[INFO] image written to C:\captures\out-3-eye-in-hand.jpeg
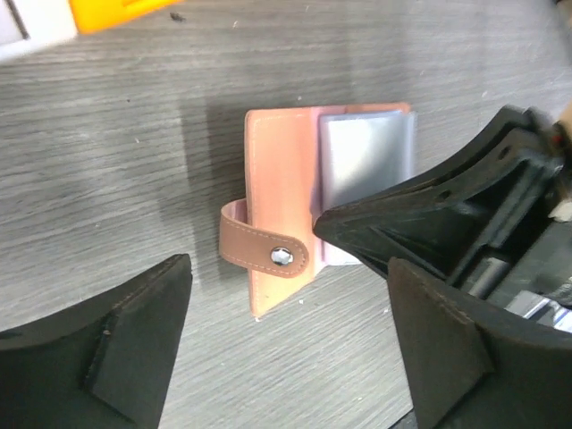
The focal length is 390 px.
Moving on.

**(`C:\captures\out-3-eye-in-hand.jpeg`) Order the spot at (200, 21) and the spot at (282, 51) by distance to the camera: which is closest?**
the spot at (200, 21)

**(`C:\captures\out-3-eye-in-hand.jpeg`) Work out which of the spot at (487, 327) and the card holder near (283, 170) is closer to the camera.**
the spot at (487, 327)

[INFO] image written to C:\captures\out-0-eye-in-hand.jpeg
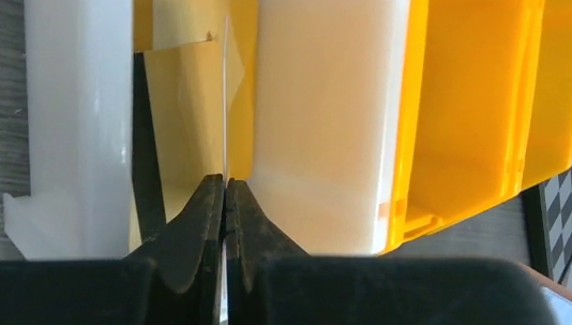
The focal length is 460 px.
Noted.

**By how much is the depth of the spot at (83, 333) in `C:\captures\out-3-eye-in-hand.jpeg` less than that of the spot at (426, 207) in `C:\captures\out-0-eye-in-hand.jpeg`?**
21.9 cm

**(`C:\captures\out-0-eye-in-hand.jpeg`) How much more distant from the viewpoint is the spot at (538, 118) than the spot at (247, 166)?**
14.5 cm

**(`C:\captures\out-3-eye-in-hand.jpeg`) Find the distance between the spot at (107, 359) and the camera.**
8.2 cm

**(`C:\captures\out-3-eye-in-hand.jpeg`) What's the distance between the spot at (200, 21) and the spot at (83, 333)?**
16.0 cm

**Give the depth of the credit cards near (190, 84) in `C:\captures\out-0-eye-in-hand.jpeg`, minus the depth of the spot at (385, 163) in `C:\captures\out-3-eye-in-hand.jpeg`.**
-6.9 cm

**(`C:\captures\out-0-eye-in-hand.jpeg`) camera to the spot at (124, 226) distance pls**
9.8 cm

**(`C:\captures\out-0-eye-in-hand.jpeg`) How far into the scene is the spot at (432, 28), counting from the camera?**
27.5 cm

